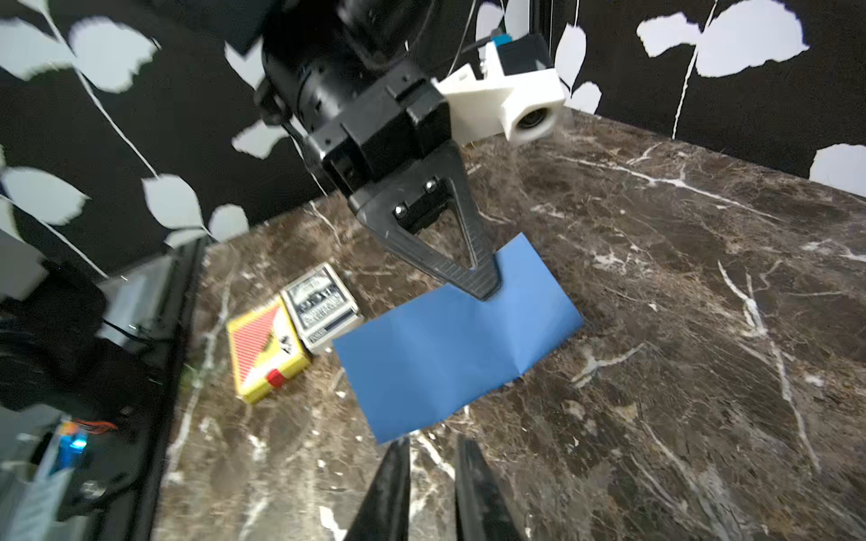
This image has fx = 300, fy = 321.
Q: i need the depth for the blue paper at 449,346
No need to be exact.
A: 6 in
